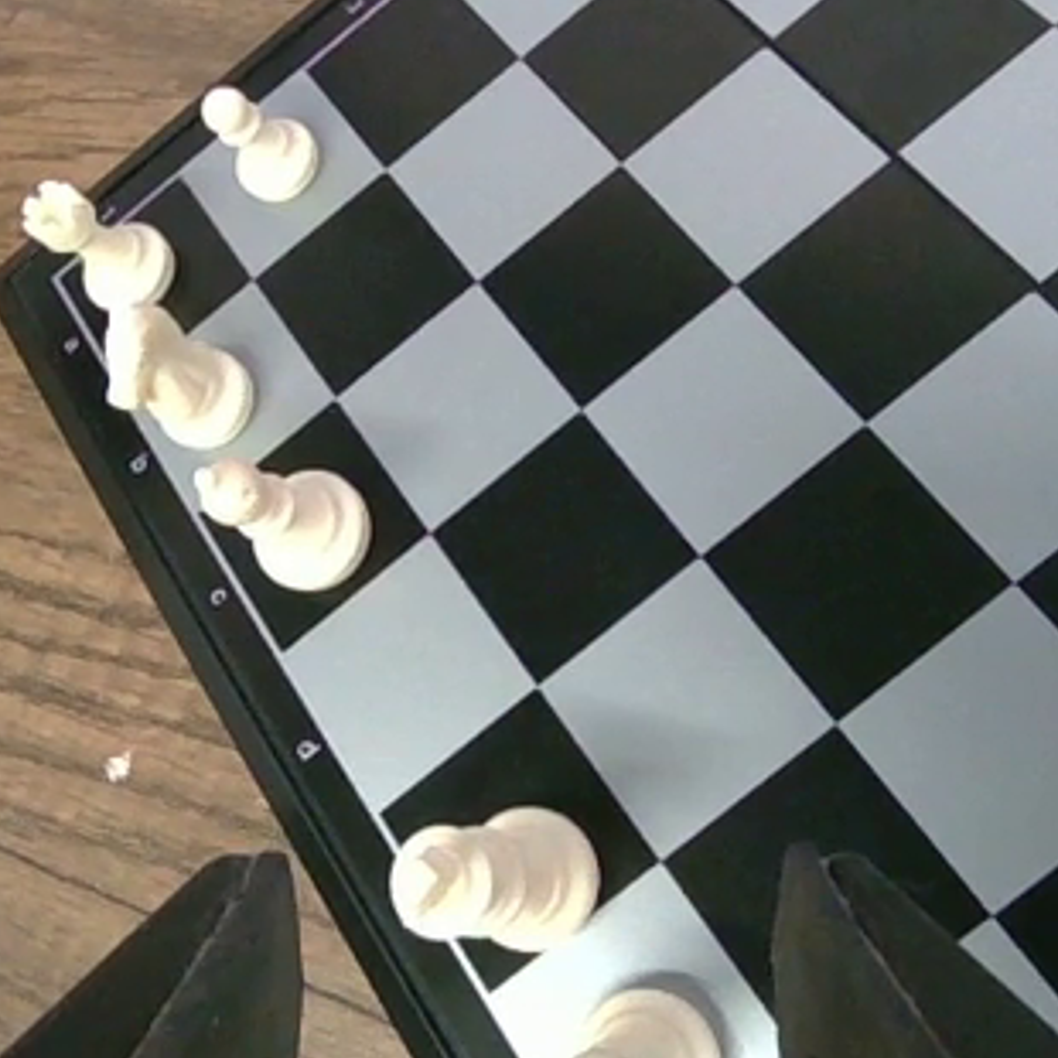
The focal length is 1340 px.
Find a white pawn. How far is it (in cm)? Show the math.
Position in the image: (513, 882)
Edges: (494, 820), (494, 940)
Apparent size = 940 - 820 = 120 px
Actual size: about 1.4 cm
Distance = focal length * actual size / apparent size = 1340 * 1.4 / 120 = 15.6 cm
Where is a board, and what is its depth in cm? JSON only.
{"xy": [940, 336], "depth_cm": 19.9}
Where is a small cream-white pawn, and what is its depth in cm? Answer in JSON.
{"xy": [302, 523], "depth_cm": 21.0}
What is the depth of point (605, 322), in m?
0.22
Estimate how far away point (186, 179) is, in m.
0.26
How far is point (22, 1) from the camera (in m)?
0.32
